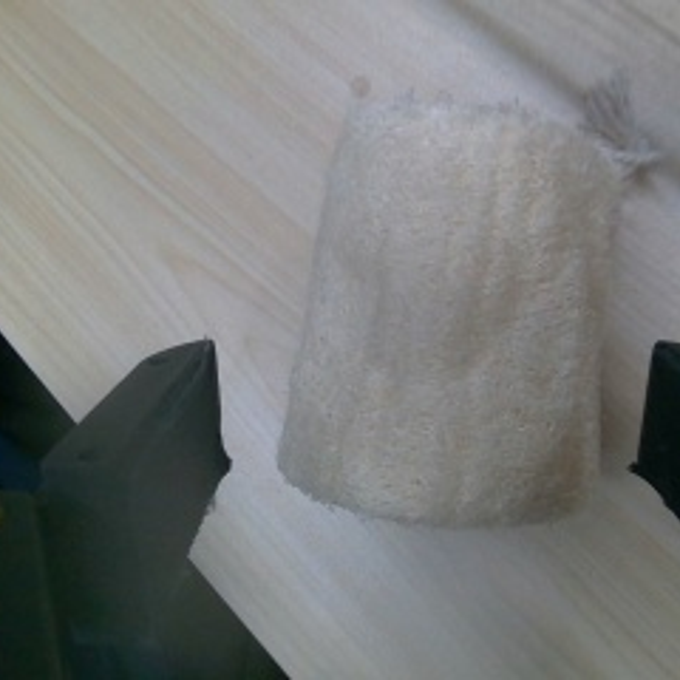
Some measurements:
Question: Grasp planning: width of the cream loofah roll? Report lengths in centimeters.
Answer: 5.7

Question: How far does the camera sit from the cream loofah roll? Report lengths in centimeters.
Answer: 10.9

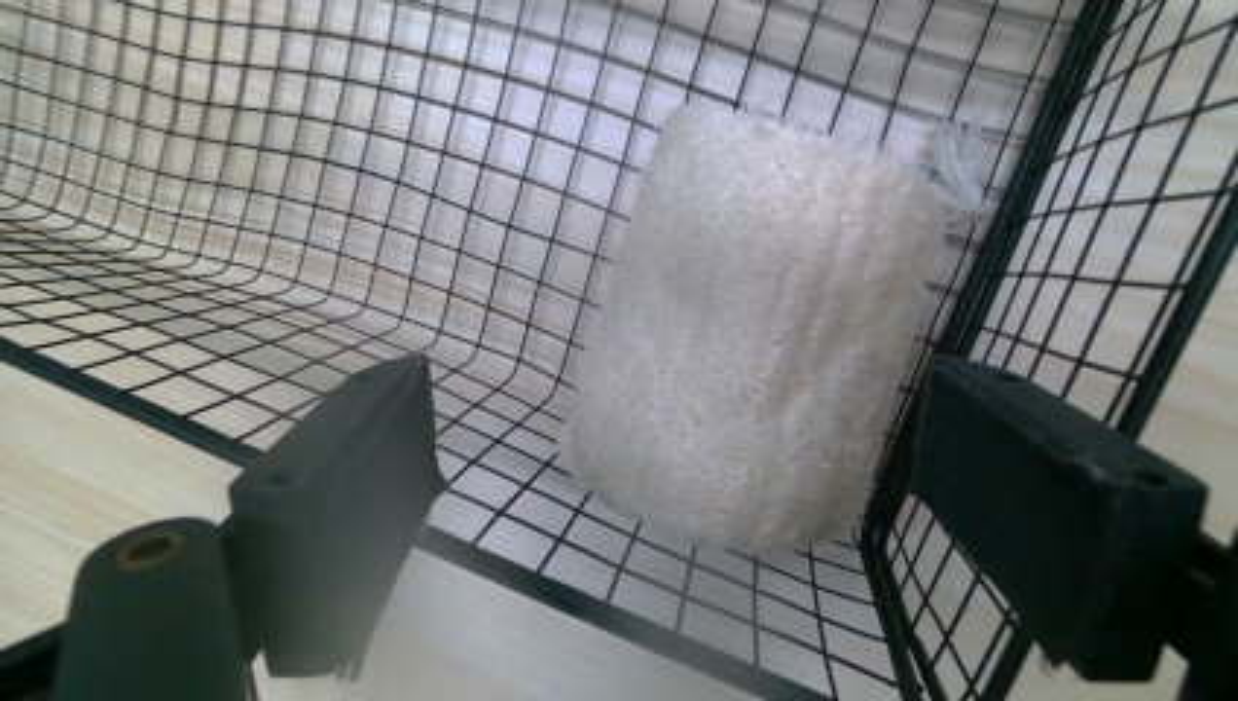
Question: Grasp planning: width of the loofah? Report lengths in centimeters.
Answer: 6.2

Question: How far does the camera sit from the loofah? Report lengths in centimeters.
Answer: 11.3

